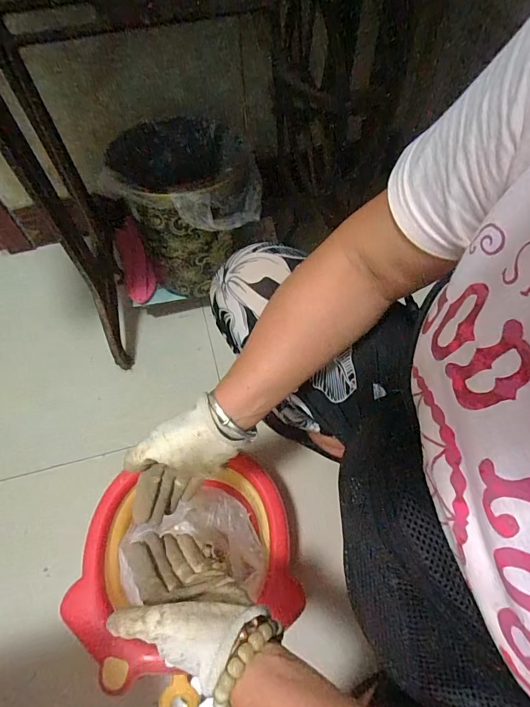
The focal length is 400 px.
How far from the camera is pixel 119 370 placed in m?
0.832

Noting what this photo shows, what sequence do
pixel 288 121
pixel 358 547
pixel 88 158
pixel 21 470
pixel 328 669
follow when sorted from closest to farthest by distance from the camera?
pixel 358 547
pixel 328 669
pixel 288 121
pixel 21 470
pixel 88 158

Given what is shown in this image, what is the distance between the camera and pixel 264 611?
344 mm

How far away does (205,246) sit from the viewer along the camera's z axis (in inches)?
28.16

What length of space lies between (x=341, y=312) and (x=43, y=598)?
664mm

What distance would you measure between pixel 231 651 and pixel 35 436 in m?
0.617

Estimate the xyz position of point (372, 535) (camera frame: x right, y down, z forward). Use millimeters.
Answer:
(104, 176, 388)

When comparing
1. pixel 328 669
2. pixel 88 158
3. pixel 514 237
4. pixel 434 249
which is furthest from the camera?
pixel 88 158

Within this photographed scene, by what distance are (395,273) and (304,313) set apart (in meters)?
0.087

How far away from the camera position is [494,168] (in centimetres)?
22.6

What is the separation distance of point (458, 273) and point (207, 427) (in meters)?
0.251

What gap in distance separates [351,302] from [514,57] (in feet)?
0.651

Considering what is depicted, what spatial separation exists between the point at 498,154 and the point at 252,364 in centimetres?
24.6

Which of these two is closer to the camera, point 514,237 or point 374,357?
point 514,237

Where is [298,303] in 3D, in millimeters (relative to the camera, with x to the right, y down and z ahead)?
(31, -46, 371)

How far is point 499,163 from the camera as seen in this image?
22.3 cm

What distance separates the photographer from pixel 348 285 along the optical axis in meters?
0.362

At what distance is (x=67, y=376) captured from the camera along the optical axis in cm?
82.1

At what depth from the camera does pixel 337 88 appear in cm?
53.7

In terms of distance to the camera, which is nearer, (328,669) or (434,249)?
(434,249)

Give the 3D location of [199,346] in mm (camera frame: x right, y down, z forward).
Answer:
(-137, -14, 840)

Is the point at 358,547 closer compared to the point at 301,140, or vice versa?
the point at 358,547

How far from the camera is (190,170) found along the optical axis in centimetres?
80.5
